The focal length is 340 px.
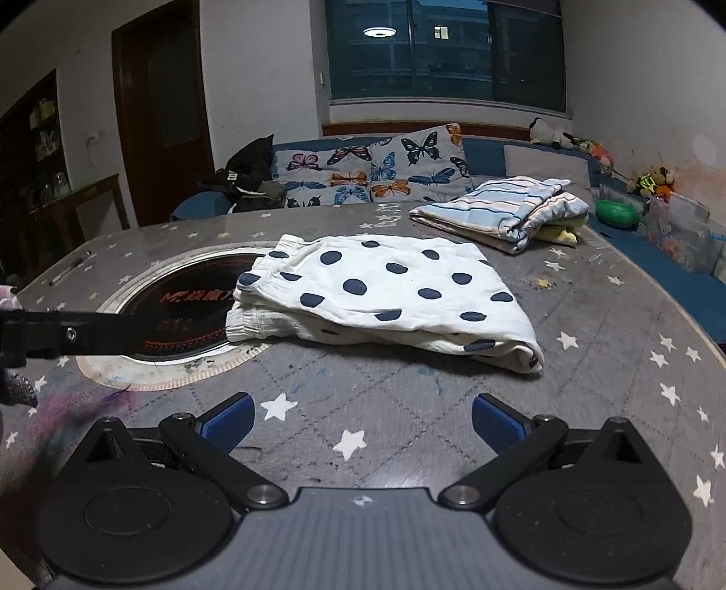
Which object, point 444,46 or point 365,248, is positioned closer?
point 365,248

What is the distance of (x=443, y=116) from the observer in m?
2.208

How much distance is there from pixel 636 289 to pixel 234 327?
46.0cm

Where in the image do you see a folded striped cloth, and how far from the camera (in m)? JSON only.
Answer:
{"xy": [504, 209], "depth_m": 0.418}

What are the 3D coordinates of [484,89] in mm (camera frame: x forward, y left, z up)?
(2233, -1021, 1881)

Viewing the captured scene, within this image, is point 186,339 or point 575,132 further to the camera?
point 575,132

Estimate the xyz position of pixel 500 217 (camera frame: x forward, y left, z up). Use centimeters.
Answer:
(41.0, -18.3, 12.8)

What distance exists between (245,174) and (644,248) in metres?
2.203

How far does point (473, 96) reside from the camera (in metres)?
2.278

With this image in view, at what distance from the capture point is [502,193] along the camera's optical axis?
0.454m

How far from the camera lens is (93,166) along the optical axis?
1998 millimetres

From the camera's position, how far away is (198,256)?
47.2 centimetres

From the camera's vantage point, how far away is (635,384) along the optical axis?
20.1cm

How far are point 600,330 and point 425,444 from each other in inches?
8.31

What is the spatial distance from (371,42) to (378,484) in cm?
301.6

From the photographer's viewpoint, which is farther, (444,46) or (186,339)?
(444,46)

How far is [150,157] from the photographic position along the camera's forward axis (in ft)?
7.076

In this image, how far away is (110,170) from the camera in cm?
204.0
